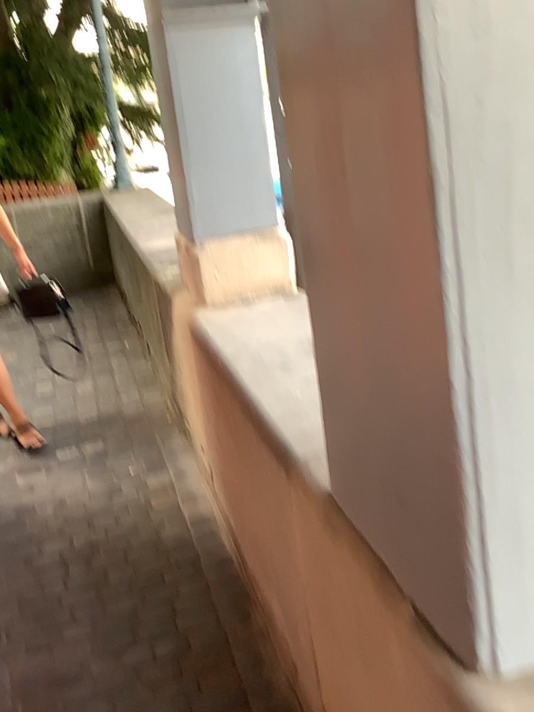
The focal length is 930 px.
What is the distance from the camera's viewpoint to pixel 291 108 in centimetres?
139

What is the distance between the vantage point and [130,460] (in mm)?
3805

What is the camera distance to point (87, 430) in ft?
13.8

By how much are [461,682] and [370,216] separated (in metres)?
0.57

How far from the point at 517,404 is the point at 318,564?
0.78 m

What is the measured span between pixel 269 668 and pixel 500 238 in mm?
1682

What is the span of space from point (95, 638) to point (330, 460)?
1.32m

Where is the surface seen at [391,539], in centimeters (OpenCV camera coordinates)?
(18, 26, 133)

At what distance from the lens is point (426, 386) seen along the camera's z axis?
109 cm

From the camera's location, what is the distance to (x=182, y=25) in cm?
291

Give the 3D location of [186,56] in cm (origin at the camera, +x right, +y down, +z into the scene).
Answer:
(-26, -97, 295)

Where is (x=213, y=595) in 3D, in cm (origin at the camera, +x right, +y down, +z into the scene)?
(-16, 70, 272)

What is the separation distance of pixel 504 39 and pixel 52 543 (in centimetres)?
261

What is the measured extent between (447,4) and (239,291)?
227cm

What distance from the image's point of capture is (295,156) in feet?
4.63

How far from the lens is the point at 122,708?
2283 mm

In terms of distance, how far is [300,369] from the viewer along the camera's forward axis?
2226mm

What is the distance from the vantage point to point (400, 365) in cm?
115
